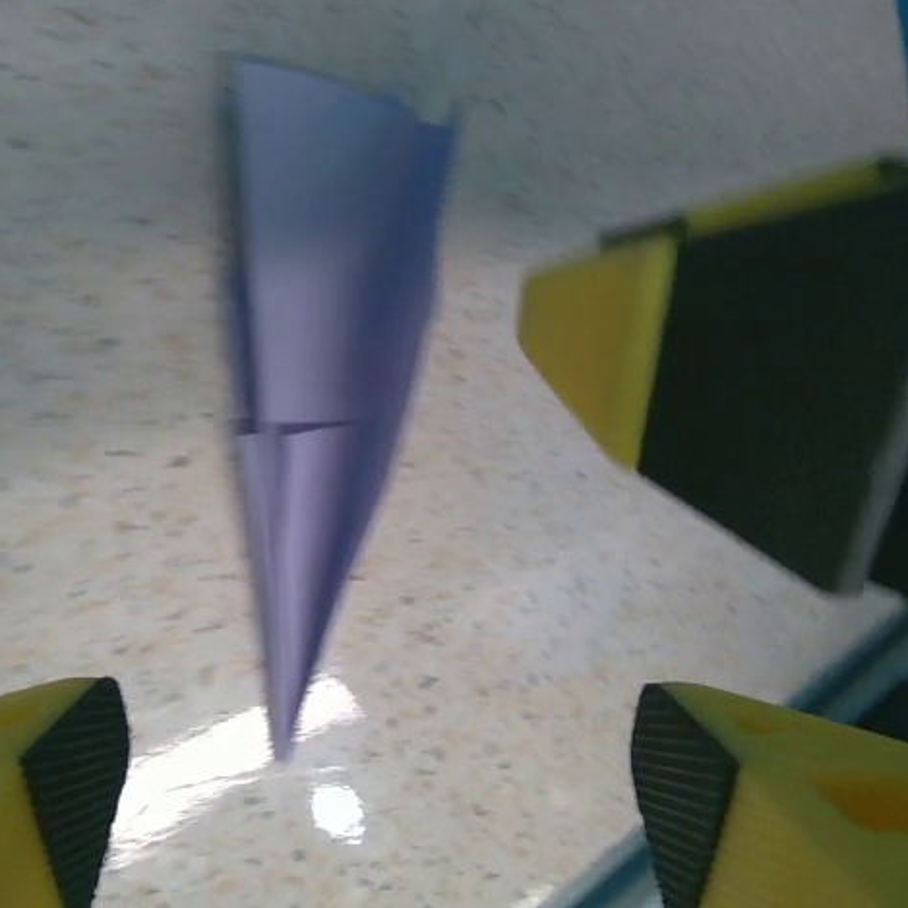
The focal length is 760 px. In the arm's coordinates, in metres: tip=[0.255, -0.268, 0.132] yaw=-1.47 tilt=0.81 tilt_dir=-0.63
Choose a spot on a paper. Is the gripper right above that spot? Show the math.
Paper: at (339, 177)
Going straight down, the gripper lands at: (106, 613)
Offset right in the image ≈ 0.068 m
Offset up in the image ≈ 0.134 m
Image right, in the arm's axes = (cos(yaw), sin(yaw)) = (cos(-1.47), sin(-1.47)) = (0.101, -0.995)
Image up, in the arm's axes = (-sin(yaw), cos(yaw)) = (0.995, 0.101)
Move = offset right × image right + offset up × image up = 0.068 × (0.101, -0.995) + 0.134 × (0.995, 0.101) = (0.140, -0.054) m
Target = tip + move = (0.255, -0.268) + (0.140, -0.054) = (0.395, -0.322) m
Length of the move = √(0.140² + (-0.054)²) = 0.150 m
Lined up (within 0.02 m)? 0.150 ≥ 0.02, so no
